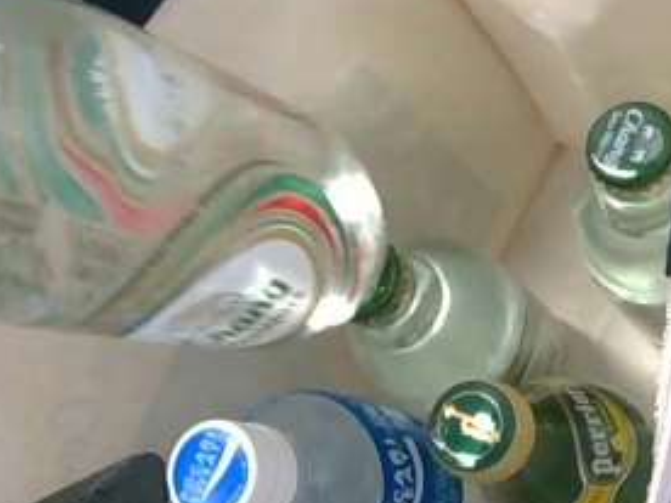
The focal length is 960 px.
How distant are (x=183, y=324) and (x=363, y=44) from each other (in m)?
0.16

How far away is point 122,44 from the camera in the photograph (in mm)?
197

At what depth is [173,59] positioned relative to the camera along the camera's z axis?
0.685 feet

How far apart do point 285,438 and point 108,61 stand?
0.415 ft

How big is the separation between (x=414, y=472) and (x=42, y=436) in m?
0.11

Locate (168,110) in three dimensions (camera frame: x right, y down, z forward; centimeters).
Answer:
(-3.2, -2.7, 19.8)

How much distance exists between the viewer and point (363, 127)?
365mm

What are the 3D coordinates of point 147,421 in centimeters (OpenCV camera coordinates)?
(-6.1, 5.6, 31.8)

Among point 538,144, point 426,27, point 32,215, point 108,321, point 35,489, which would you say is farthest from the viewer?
point 538,144

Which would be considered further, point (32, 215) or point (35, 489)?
point (35, 489)

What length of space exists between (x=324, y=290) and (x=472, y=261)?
115mm

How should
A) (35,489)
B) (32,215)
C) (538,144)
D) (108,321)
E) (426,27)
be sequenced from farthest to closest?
(538,144)
(426,27)
(35,489)
(108,321)
(32,215)

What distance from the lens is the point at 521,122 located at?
1.415 ft

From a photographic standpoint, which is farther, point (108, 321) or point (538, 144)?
point (538, 144)

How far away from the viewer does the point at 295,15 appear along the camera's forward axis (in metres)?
0.32

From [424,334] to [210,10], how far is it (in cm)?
11.9

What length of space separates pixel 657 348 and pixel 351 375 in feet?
0.47

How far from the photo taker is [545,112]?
42.7 cm

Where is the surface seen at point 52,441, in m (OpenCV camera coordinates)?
(-0.083, 0.057, 0.293)

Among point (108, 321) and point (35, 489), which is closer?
point (108, 321)

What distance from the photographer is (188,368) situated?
328 millimetres

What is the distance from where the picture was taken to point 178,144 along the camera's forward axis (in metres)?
0.20

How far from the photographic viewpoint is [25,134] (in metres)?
0.18
